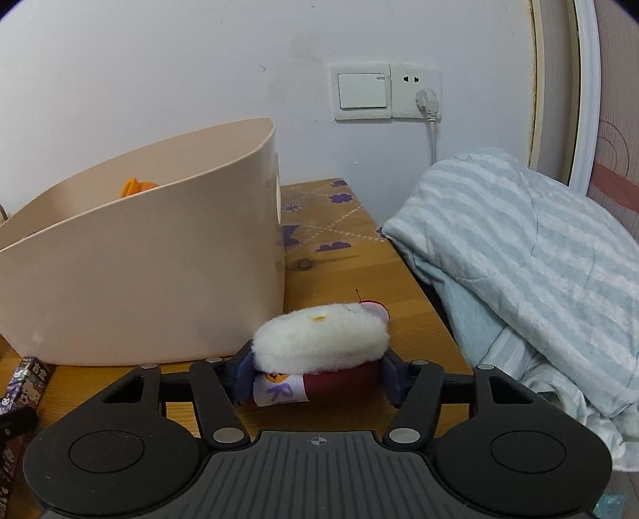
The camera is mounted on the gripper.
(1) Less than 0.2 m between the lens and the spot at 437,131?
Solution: no
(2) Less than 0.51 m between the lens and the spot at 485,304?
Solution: yes
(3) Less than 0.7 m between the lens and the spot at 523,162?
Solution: yes
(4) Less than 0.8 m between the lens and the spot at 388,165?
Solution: yes
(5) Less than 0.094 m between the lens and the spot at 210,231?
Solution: no
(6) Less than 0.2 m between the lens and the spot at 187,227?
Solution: yes
